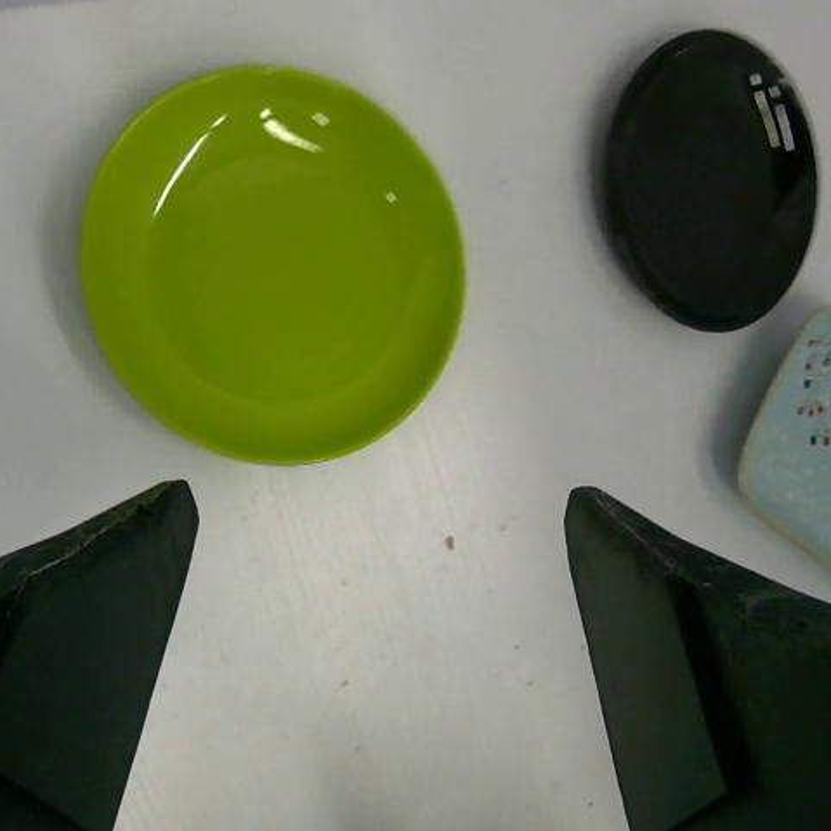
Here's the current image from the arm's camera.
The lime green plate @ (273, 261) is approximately 0.152 m in width.
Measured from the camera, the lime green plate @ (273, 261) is 0.275 m away.
